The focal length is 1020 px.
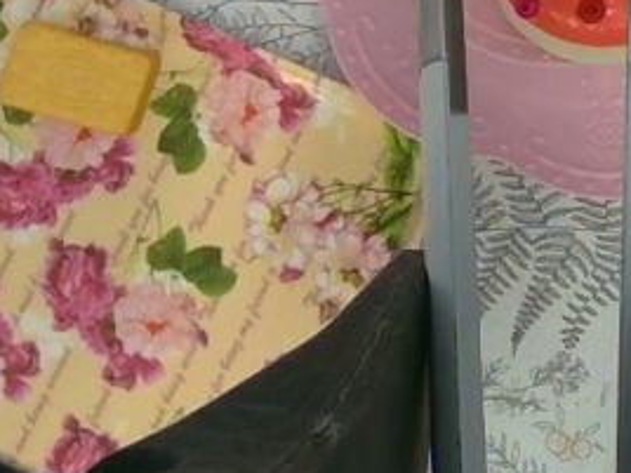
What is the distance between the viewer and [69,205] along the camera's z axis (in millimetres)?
438

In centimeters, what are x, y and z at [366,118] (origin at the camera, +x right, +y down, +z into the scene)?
(2.2, -4.9, 42.3)

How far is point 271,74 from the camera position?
0.423 m

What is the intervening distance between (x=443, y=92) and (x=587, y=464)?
0.305 m

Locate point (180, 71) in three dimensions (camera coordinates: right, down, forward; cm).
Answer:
(-5.3, -6.8, 43.5)

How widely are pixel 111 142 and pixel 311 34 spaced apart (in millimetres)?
91

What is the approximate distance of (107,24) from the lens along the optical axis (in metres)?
0.440

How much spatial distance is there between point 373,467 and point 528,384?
0.331m

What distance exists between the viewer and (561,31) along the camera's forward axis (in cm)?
28.6

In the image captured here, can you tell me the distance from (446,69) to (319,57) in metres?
0.293

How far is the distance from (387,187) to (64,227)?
5.04 inches

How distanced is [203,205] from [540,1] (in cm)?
18.8

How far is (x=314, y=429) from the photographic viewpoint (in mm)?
86

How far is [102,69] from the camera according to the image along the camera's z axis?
431 millimetres

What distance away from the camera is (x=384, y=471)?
10.1 centimetres

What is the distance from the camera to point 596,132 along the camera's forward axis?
404mm

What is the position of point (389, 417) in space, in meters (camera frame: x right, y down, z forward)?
(0.008, 0.018, 0.102)

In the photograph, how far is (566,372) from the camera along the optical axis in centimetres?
41.2
